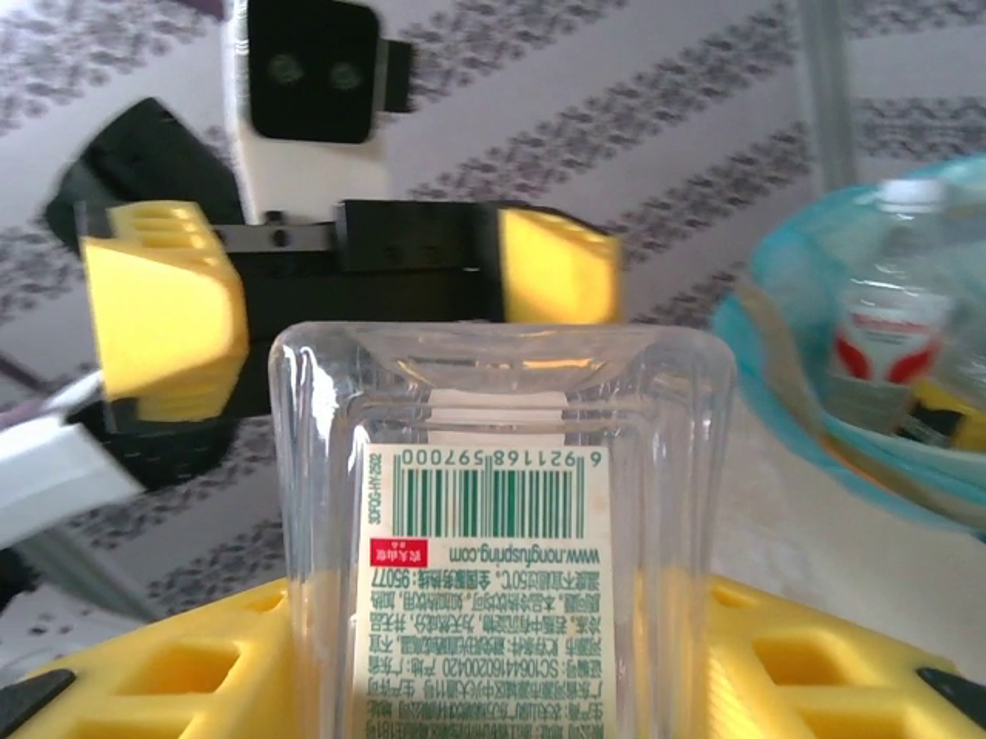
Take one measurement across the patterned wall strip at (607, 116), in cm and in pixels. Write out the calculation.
Actual size ≈ 6.7 cm
Edges: (596, 95), (624, 150)
Apparent size = √((624 − 596)² + (150 − 95)²) = 62 px
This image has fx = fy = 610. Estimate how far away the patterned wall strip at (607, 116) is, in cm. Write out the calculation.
Distance = focal length × actual size / apparent size = 610 × 6.7 / 62 = 65.9 cm
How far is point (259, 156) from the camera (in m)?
0.20
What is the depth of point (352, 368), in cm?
6.7
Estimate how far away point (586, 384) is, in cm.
6.7
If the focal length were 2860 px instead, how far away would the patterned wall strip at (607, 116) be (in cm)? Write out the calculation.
Distance = focal length × actual size / apparent size = 2860 × 6.7 / 62 = 309.1 cm
